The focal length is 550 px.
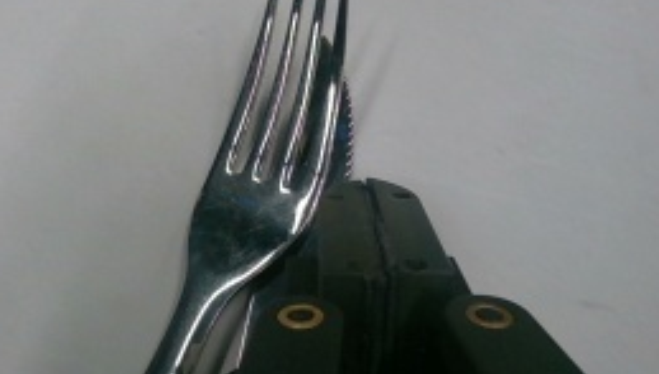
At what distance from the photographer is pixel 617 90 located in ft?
0.433

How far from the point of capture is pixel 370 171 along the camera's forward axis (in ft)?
0.381

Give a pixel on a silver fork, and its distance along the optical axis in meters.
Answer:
[276, 153], 0.103 meters

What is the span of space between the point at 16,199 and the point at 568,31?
5.30 inches

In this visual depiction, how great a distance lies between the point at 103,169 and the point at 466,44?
0.090m

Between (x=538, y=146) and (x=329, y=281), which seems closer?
(x=329, y=281)

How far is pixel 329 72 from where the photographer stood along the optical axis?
119 millimetres

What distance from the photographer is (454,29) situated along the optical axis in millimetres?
138

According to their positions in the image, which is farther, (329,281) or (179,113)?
(179,113)

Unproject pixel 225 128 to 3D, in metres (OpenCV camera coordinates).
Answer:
(-0.023, -0.013, 0.122)

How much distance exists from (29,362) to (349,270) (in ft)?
0.230

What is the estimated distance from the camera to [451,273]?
7.3 cm

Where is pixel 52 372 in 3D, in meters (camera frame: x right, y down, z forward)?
(-0.052, 0.035, 0.102)

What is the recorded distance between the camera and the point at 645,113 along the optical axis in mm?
130

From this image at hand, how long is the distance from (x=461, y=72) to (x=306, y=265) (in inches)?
2.85

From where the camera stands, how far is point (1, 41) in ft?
0.431

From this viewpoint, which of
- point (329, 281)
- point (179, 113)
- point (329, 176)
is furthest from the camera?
point (179, 113)

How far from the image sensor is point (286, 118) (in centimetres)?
11.0
